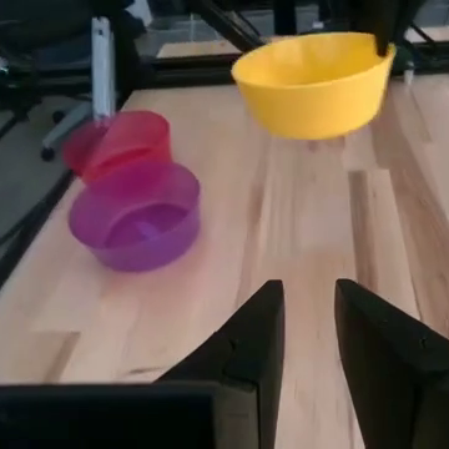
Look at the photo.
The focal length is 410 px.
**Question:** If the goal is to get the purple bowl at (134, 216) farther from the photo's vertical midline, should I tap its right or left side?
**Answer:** Right.

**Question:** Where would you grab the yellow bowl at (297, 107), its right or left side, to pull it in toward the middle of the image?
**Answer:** Left.

